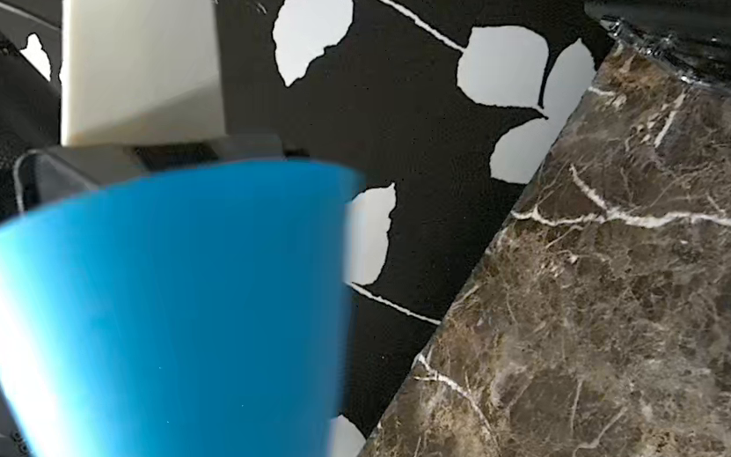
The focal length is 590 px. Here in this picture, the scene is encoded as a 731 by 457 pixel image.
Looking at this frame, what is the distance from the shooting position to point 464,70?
2.067 ft

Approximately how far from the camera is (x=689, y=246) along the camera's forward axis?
40.2cm

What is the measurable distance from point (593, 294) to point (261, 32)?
0.365 metres

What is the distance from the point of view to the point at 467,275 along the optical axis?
0.684 m

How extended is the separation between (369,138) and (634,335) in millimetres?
317

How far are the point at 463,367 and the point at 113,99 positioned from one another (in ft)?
1.492

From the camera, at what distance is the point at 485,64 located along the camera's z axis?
0.633m

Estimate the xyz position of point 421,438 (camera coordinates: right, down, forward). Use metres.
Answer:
(0.051, 0.186, 0.555)

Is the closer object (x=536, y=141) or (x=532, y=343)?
(x=532, y=343)

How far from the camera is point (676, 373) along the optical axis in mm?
361

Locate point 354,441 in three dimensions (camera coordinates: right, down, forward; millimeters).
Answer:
(-16, 244, 704)

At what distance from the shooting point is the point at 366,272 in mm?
659

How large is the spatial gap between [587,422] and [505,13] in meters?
0.380

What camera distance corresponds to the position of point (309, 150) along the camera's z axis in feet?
2.024

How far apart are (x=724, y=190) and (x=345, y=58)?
338 millimetres

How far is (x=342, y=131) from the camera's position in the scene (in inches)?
24.40

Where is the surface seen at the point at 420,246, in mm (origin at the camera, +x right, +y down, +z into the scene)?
(54, 23, 664)

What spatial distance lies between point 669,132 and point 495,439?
241mm

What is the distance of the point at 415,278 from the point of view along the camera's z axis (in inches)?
26.45
